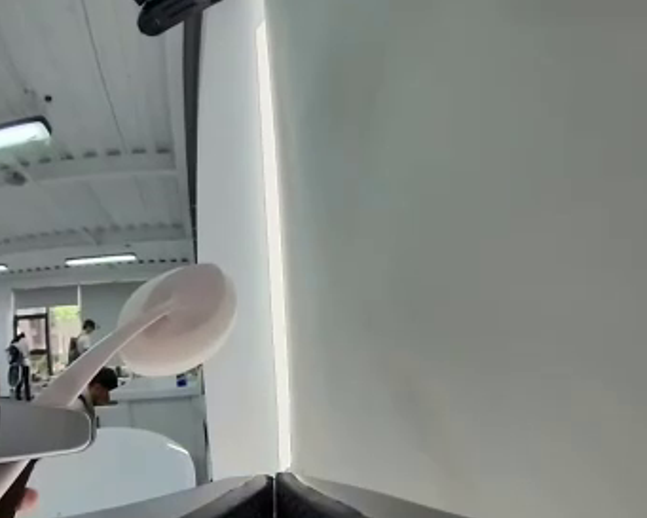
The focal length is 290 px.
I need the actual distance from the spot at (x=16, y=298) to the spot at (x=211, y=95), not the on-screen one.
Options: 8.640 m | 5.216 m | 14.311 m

5.216 m

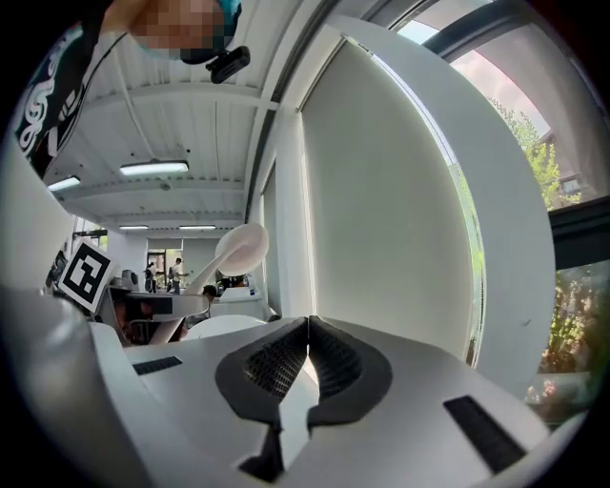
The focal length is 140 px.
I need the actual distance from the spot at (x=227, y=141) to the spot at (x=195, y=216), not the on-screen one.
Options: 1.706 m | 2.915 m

2.915 m

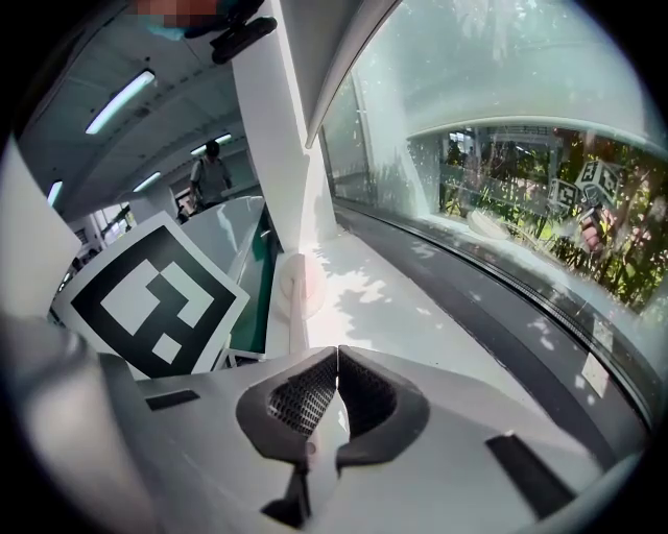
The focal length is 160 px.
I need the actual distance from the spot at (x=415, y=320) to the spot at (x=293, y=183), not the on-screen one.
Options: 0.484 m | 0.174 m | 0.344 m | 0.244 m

0.484 m

